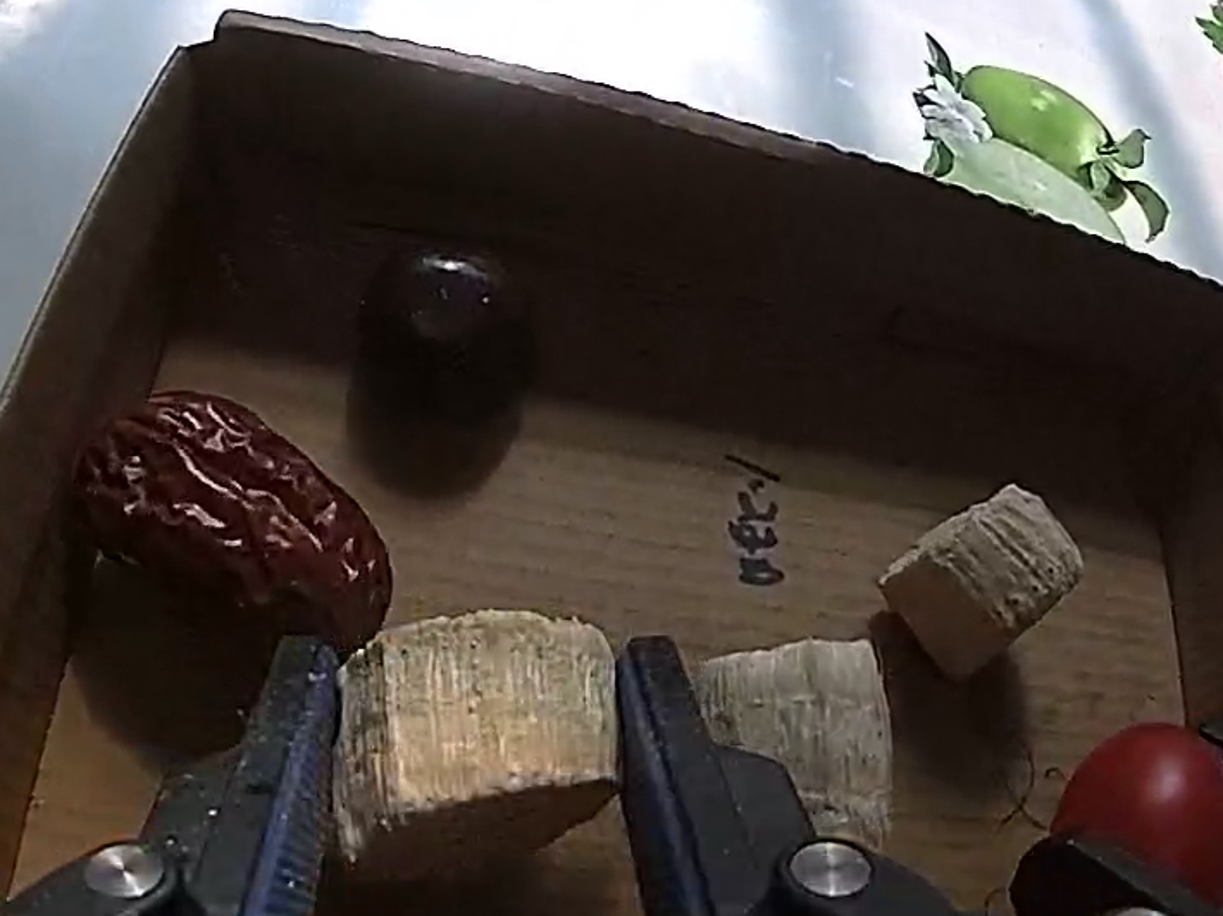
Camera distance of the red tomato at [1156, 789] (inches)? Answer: Somewhere near 4.4 in.
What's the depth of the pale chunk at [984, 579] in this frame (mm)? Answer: Estimated at 138 mm.
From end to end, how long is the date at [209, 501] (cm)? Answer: around 4.2 cm
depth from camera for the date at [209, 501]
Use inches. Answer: Somewhere near 5.0 in.
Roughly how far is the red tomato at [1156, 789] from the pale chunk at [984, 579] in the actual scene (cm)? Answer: I get 4.1 cm.
